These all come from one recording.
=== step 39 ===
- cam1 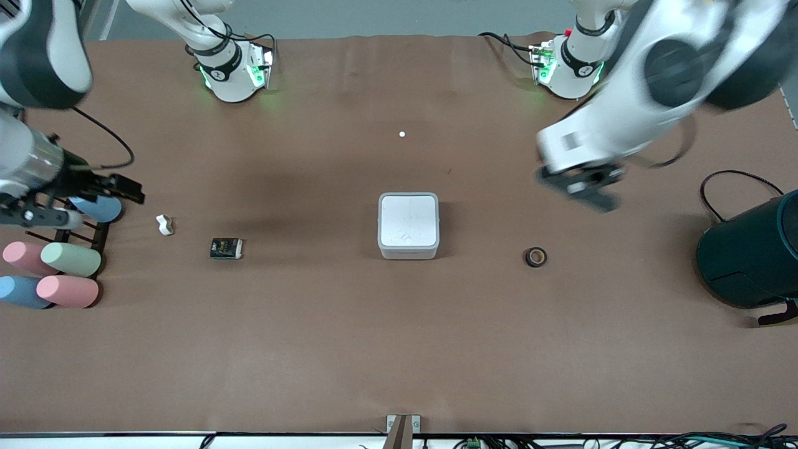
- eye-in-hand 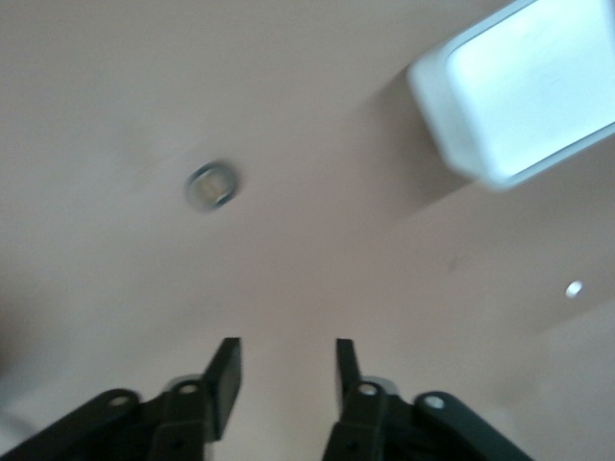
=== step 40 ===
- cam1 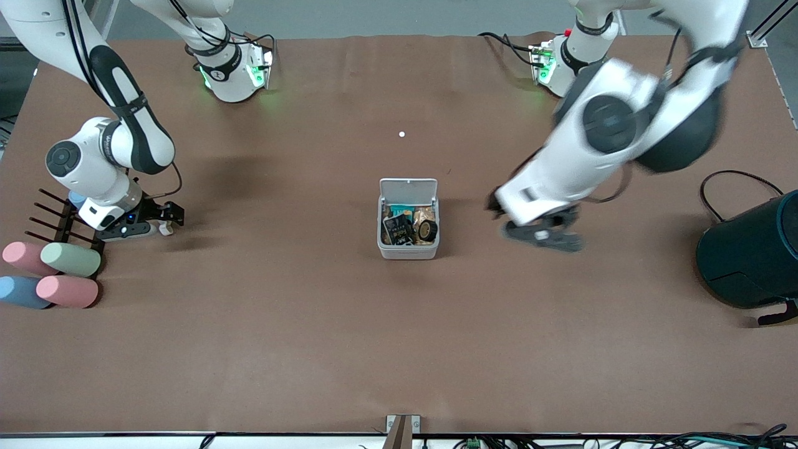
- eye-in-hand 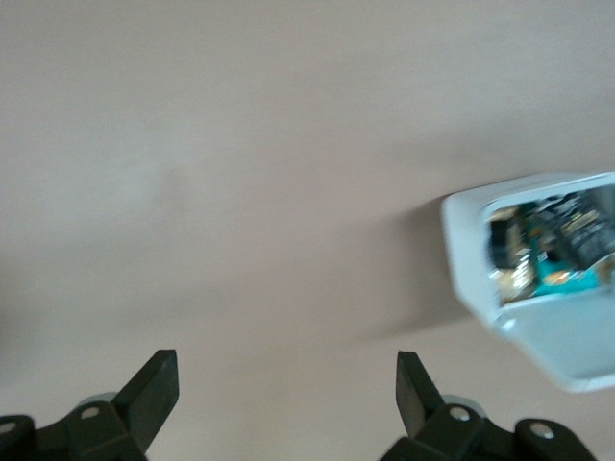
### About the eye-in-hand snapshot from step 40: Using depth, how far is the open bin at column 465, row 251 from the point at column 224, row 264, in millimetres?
294mm

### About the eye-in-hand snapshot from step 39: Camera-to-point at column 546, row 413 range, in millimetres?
615mm

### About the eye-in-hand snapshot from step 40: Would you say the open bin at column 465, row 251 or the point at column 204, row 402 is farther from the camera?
the point at column 204, row 402

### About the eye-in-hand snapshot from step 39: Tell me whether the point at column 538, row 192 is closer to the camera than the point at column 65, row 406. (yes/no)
yes

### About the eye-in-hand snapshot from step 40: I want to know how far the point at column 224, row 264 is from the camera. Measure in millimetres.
487mm

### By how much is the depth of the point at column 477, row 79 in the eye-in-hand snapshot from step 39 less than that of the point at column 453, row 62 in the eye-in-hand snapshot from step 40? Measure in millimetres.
107mm

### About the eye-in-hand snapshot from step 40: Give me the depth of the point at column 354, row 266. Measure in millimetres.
487mm

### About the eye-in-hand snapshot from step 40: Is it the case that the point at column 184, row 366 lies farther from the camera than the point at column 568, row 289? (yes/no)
yes

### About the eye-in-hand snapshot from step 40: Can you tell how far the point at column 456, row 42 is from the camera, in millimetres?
431mm

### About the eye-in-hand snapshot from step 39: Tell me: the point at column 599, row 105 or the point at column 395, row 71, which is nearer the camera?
the point at column 599, row 105

